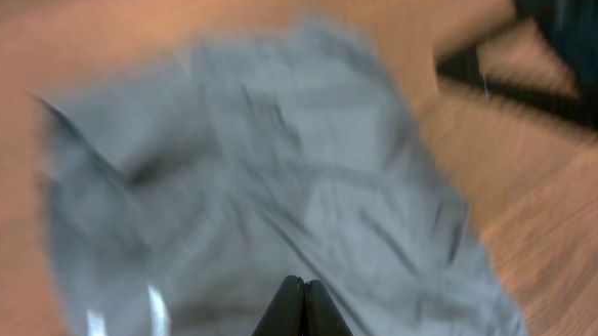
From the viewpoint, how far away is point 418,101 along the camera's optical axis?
0.31m

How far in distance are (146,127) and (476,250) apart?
295mm

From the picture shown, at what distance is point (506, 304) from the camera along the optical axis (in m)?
0.27

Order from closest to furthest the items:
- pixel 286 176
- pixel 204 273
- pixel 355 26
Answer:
pixel 204 273, pixel 286 176, pixel 355 26

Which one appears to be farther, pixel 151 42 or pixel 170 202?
pixel 151 42

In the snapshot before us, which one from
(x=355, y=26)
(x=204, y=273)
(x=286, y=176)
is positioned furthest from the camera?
(x=355, y=26)

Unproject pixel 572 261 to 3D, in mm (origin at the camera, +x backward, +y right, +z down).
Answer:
(-283, 241, 82)

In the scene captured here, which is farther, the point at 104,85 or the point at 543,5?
the point at 543,5

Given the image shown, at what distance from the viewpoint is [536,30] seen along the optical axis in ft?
1.16

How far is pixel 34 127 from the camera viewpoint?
0.27 m

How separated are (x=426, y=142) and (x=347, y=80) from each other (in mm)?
93

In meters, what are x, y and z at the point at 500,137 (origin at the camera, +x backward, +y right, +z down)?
(-0.312, 0.192, -0.029)

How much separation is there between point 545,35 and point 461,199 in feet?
0.71

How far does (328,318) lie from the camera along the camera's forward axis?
67mm

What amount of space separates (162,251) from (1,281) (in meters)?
0.11

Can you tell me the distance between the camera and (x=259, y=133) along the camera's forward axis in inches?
11.28

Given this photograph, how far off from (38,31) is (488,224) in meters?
0.43

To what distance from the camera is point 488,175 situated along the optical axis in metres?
0.30

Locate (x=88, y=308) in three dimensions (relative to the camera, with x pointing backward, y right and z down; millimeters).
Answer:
(-233, -148, 99)

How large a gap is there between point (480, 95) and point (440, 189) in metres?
0.11

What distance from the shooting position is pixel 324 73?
0.31 m

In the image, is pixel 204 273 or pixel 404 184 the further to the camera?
pixel 404 184

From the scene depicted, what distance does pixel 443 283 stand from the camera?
0.871 ft
